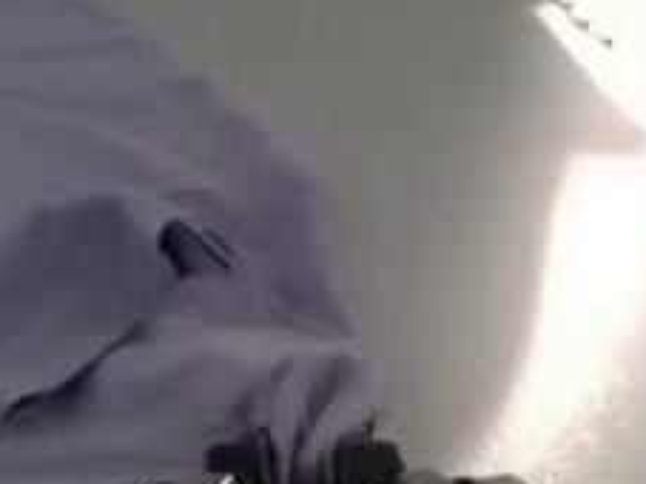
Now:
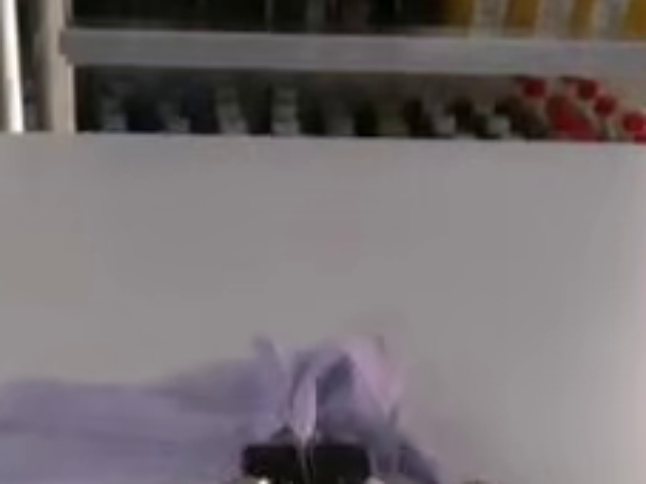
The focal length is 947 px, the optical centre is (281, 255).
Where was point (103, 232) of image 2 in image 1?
[40, 11]
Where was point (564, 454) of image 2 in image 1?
[389, 183]
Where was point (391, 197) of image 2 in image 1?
[278, 8]
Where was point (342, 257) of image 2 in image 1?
[236, 47]
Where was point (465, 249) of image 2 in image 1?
[334, 50]
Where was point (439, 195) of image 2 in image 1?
[318, 9]
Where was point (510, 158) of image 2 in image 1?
out of view
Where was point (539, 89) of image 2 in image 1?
out of view
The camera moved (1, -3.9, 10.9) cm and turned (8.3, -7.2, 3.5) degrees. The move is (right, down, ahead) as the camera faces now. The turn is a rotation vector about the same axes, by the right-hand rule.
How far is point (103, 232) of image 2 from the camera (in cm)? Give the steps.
Same point in image 1: (40, 11)
Lens distortion: small
Without the rotation = (40, 11) rotated by (-8.3, 7.2, -3.5) degrees = (158, 168)
Shift in y = 168 - 232 = -64 px
Pixels from centre = 168 - 255 = -87 px
Depth = (focal length · move down - pixels from centre · move ahead) / shift = (947 · (-3.9) - (-87) · 10.9) / (-64) = (-3693.3 - (-948.3)) / (-64) = -2745 / (-64) = 42.9 cm
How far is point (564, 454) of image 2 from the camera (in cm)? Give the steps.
Same point in image 1: (389, 183)
Lens distortion: small
Without the rotation = (389, 183) rotated by (-8.3, 7.2, -3.5) degrees = (511, 310)
Shift in y = 310 - 454 = -144 px
Pixels from centre = 310 - 255 = 55 px
Depth = (focal length · move down - pixels from centre · move ahead) / shift = (947 · (-3.9) - 55 · 10.9) / (-144) = (-3693.3 - 599.5) / (-144) = -4292.8 / (-144) = 29.8 cm
